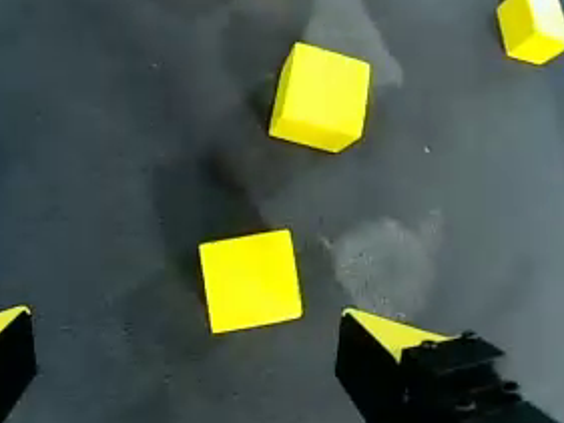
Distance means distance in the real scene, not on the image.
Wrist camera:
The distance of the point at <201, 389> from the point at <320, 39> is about 15.9 centimeters.
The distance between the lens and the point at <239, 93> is 17.1 centimeters.
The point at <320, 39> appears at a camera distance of 18.0 centimeters.
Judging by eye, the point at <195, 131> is 16.6 centimeters from the camera.
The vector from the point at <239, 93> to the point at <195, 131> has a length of 2.5 centimeters.
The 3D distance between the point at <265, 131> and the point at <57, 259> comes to 10.0 centimeters.
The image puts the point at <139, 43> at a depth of 16.3 centimeters.
